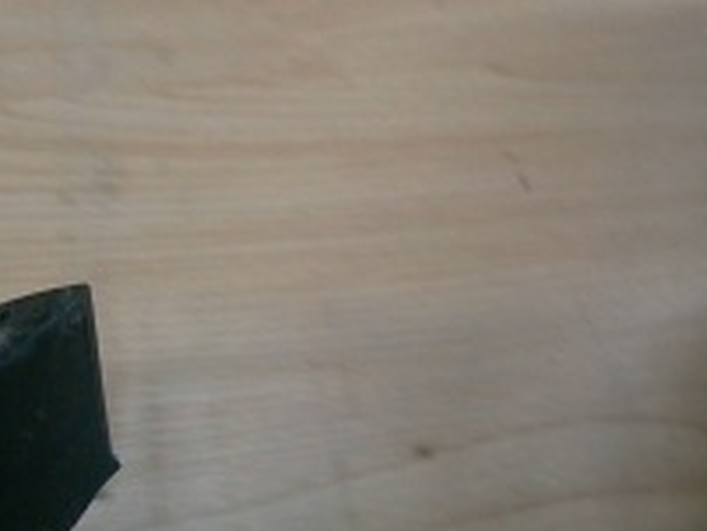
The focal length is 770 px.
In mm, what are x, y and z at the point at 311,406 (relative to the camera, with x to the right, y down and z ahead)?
(-7, 25, 138)

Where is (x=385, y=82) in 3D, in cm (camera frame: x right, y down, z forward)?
(0.8, -4.5, 19.2)

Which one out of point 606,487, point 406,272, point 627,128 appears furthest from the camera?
point 627,128

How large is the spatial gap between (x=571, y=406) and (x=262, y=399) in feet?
0.189

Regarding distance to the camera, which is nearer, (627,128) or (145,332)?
(145,332)

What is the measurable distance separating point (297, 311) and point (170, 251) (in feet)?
0.096

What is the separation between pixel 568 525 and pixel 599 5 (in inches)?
6.06

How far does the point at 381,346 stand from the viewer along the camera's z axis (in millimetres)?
146

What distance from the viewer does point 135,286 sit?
15.1 cm

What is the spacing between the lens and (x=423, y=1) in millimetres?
212

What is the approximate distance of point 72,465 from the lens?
3.35 inches

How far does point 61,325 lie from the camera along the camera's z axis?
0.083 meters

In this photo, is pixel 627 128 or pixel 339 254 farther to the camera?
pixel 627 128

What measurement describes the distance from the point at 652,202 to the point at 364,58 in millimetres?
80

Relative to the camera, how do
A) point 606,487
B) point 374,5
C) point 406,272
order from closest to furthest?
point 606,487 < point 406,272 < point 374,5

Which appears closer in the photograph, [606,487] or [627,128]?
[606,487]

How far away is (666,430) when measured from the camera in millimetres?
139

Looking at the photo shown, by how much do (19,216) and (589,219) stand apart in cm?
12.1

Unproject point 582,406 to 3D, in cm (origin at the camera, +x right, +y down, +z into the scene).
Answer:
(4.3, 2.7, 14.1)

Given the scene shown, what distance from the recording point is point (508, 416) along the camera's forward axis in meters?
0.139

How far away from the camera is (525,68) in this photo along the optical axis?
7.81 inches

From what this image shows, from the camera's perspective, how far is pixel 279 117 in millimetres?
182

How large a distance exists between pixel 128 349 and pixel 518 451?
0.242 feet
